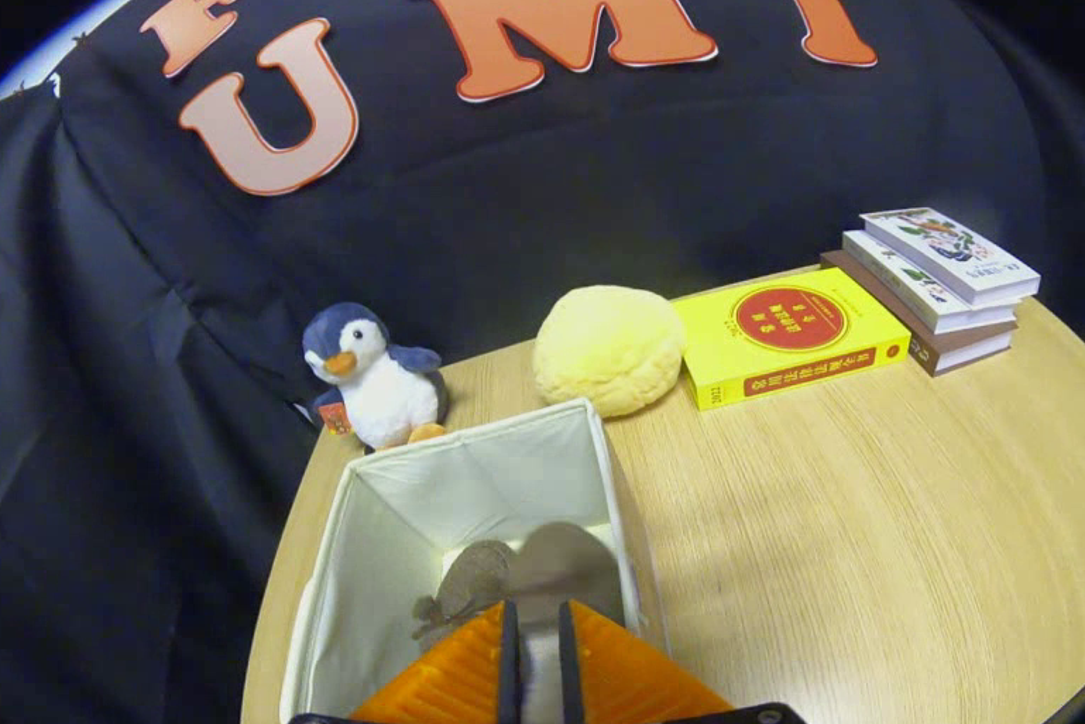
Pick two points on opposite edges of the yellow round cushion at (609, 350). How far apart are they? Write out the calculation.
Physical span ≈ 15.4 cm
Edges: (537, 336), (682, 365)
Apparent span = √((682 − 537)² + (365 − 336)²) = 148 px
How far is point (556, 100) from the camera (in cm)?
47.7
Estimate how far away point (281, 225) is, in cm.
63.0
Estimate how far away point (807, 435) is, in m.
0.397
